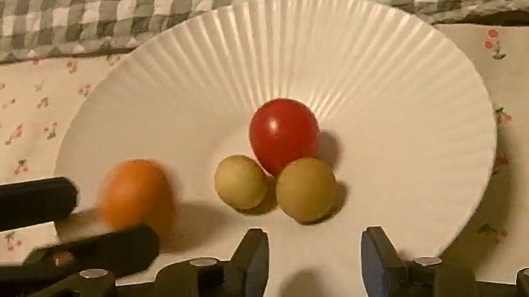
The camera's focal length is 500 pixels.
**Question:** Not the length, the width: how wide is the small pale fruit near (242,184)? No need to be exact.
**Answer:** I'd put it at 1 inch.

